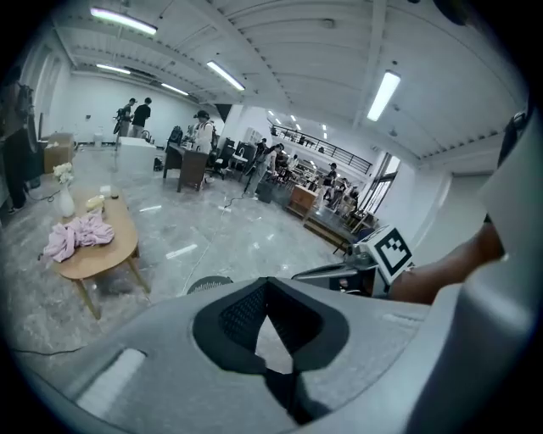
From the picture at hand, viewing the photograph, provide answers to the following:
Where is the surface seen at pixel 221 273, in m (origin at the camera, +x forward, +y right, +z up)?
(1.093, -0.441, -0.543)

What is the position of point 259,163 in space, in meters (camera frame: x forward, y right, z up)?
(3.182, -0.243, 1.350)

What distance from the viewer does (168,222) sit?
1329mm

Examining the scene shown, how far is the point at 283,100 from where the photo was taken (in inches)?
115.20

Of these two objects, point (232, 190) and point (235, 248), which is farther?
point (232, 190)

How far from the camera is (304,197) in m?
3.16

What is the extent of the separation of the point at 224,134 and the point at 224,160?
4.755 feet

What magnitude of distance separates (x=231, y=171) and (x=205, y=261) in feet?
12.27

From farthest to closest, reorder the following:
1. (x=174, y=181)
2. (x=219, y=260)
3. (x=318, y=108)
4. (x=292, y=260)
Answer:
(x=318, y=108) > (x=174, y=181) > (x=292, y=260) > (x=219, y=260)

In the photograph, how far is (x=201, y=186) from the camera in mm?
2660

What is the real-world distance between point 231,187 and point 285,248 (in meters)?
2.32

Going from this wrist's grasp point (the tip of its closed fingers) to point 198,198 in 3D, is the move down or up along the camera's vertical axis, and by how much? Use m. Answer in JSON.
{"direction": "up", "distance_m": 0.348}

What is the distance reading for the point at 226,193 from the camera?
283.0 cm

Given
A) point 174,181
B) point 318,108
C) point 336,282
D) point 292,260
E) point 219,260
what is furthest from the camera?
point 318,108

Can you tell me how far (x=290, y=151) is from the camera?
16.170ft

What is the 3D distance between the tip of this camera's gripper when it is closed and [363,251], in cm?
17.0

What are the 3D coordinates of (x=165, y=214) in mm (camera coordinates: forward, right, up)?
(1424, -1345, 14)

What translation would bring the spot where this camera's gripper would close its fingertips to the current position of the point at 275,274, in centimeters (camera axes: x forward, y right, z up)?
(124.7, 6.7, -60.9)

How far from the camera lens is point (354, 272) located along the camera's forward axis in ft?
0.50

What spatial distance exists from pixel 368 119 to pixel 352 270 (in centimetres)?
351.0

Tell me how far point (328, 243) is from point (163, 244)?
2.88m

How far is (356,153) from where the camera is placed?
448.6 cm

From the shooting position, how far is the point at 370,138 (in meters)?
2.34

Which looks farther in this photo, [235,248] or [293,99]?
[293,99]

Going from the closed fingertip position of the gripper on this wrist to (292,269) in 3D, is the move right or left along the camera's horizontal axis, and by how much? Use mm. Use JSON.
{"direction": "right", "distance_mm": 288}

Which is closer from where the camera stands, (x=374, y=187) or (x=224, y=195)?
(x=224, y=195)

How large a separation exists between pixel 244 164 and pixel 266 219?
2439mm
